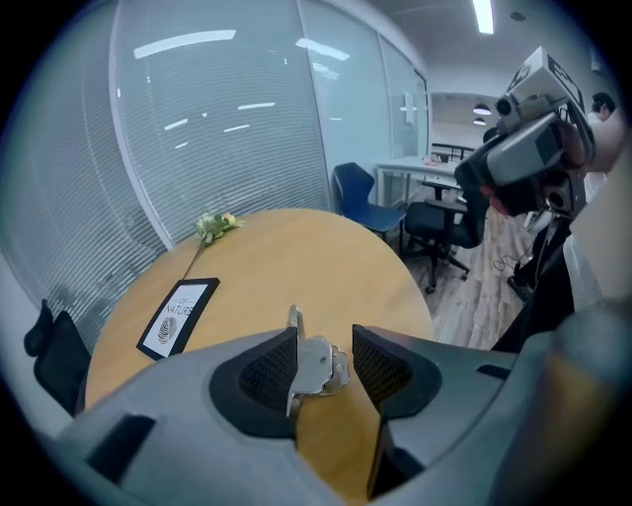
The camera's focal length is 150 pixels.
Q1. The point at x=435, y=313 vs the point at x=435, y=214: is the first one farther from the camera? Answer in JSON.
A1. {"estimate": false}

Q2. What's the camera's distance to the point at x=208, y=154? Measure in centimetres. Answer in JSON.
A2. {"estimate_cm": 53}

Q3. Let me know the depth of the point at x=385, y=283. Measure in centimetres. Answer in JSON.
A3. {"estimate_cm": 23}

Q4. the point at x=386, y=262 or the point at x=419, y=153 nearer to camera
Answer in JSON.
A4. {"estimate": "point at x=386, y=262"}

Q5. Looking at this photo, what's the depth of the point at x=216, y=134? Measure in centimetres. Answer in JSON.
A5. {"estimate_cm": 51}

